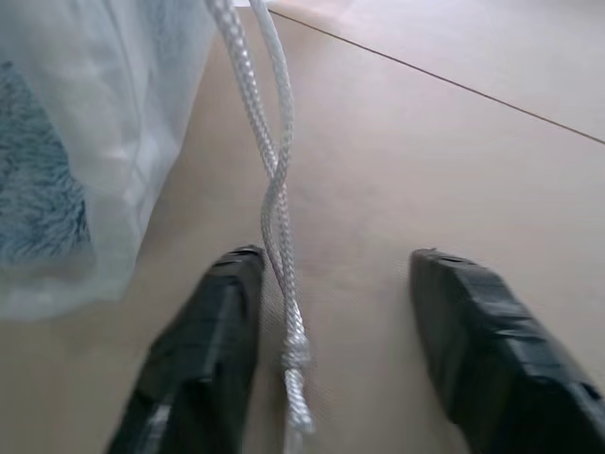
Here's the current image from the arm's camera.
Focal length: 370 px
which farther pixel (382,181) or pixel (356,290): pixel (382,181)
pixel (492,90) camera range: 154 mm
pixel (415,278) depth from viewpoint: 102 mm
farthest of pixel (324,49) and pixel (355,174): pixel (324,49)
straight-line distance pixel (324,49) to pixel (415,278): 119 mm
